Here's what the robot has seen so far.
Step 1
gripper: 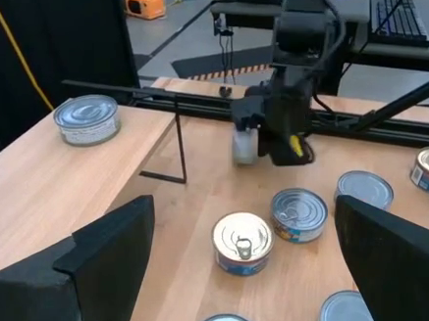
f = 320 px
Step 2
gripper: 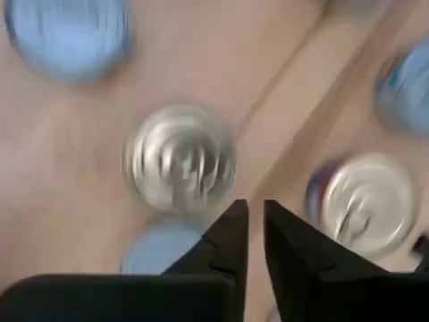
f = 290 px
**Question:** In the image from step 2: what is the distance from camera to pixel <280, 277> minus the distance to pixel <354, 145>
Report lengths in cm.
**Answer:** about -19.5 cm

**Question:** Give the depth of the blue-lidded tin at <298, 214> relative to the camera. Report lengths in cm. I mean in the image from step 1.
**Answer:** about 48.2 cm

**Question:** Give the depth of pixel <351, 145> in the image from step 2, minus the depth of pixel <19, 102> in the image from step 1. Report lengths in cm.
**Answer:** -144.9 cm

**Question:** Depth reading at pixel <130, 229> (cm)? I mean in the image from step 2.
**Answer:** about 25.9 cm

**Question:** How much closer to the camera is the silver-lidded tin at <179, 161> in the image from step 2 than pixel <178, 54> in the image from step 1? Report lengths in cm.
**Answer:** 307.4 cm

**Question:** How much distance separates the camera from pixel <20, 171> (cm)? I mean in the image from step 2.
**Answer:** about 24.7 cm

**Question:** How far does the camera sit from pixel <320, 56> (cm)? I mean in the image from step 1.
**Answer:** about 43.7 cm

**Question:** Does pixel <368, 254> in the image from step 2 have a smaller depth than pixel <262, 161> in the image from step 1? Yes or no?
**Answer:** yes

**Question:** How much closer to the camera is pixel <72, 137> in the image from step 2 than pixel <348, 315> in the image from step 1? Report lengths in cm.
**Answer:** 11.4 cm

